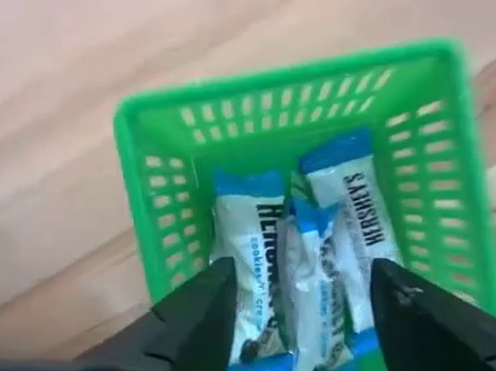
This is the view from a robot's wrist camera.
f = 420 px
Drag the green basket located at (447, 204) horizontally toward the nearest side edge of the frame. Which of its sides is at the front, right or left?
=> right
A hand reaching in from which edge of the photo is less likely to knock the green basket located at (447, 204), right or left?
=> left
